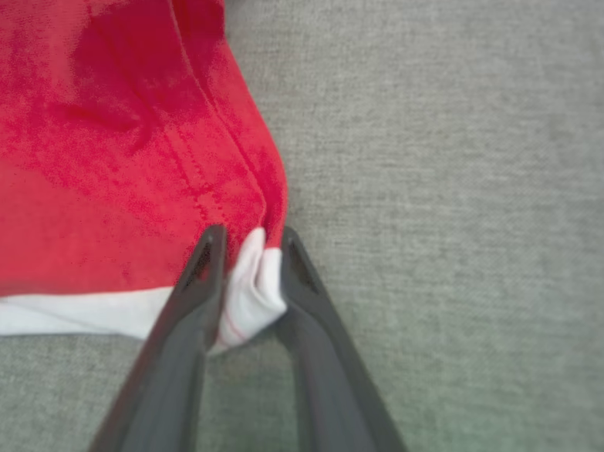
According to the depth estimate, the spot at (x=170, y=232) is 9.8 centimetres from the camera.
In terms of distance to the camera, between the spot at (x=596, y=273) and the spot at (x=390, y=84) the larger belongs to the spot at (x=390, y=84).
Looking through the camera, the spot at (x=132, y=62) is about 9.8 centimetres away.
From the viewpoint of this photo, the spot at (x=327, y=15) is 12.9 centimetres away.
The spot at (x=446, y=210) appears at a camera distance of 10.0 centimetres.
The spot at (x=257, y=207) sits 9.8 centimetres from the camera.
